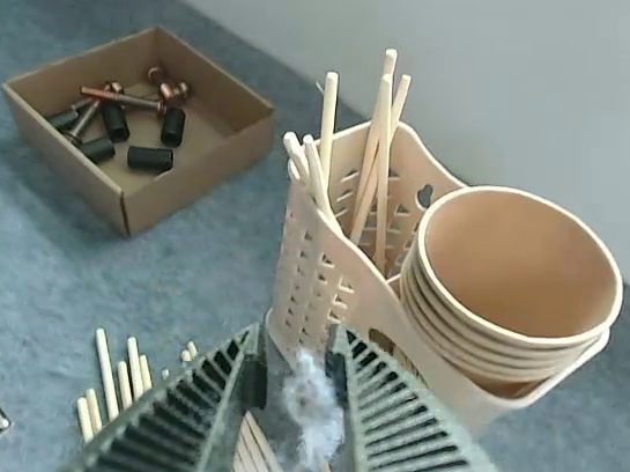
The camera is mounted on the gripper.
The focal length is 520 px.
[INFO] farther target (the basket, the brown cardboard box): brown cardboard box
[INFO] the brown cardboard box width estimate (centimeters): 16
